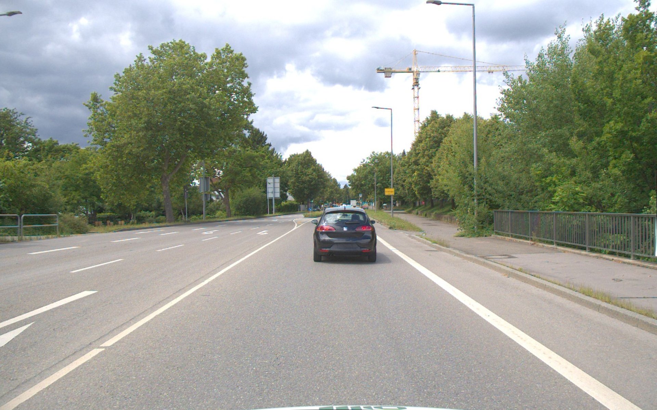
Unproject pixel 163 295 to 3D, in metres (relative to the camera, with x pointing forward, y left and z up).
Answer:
(9.50, 2.93, -1.54)

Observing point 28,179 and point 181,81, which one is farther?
point 181,81

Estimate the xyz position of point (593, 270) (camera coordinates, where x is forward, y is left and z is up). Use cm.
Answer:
(1154, -543, -137)

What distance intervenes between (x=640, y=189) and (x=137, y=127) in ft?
111

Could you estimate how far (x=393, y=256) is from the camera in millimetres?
17101

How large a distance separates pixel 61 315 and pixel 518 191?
75.3 ft

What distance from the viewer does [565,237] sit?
16.3m

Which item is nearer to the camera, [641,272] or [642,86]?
[641,272]

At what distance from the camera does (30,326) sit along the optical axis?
7.03 m

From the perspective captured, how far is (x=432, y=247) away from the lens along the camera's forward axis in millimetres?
21169

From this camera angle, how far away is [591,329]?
6853 millimetres

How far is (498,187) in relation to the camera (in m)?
22.7

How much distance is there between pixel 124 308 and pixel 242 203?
64.8 meters

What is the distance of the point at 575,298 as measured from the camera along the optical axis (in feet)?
28.9

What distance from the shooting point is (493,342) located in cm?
626

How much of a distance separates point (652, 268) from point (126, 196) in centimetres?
4497

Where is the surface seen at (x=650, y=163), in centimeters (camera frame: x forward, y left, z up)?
(1671, -958, 112)

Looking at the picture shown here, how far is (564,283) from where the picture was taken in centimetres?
978

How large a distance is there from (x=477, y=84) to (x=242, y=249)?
43.6 ft

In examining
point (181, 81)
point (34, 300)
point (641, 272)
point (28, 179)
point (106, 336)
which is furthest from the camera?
point (181, 81)

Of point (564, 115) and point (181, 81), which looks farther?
point (181, 81)

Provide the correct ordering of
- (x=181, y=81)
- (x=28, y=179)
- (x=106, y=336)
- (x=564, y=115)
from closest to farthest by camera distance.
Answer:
(x=106, y=336) → (x=564, y=115) → (x=28, y=179) → (x=181, y=81)

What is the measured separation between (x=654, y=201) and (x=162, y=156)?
3687cm
